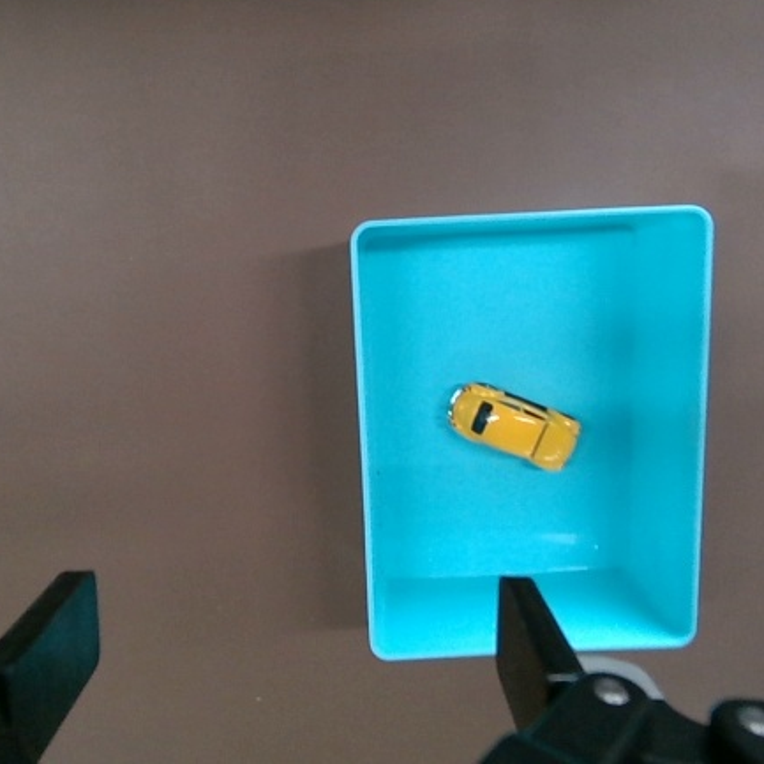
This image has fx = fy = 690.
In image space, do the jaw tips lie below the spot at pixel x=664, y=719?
no

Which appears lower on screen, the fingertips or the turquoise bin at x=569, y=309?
the fingertips

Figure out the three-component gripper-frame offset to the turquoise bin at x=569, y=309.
right by 19.6 cm; up by 4.1 cm; forward by 40.3 cm

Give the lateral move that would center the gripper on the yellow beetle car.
right by 13.5 cm

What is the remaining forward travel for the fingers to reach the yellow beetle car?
~36.5 cm

